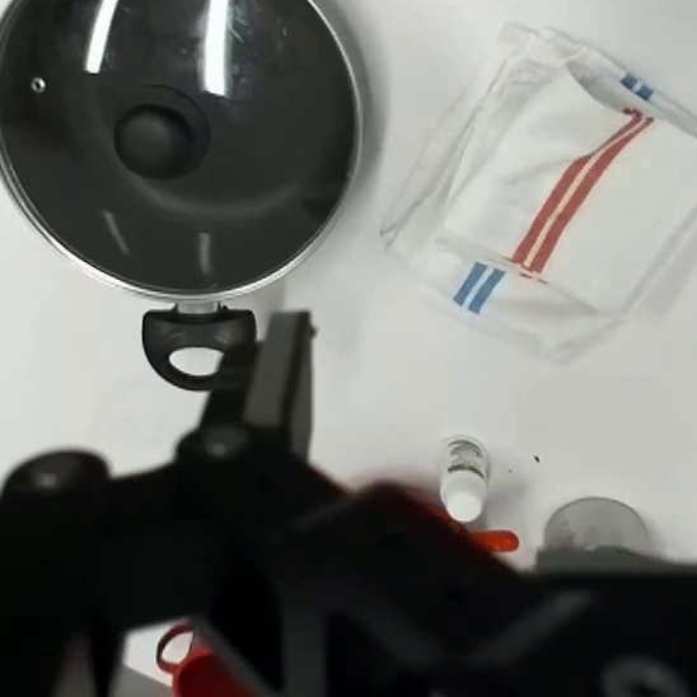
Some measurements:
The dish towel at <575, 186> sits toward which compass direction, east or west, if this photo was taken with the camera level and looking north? east
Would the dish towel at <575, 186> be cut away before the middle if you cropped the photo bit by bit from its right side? yes
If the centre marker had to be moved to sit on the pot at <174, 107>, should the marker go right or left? left
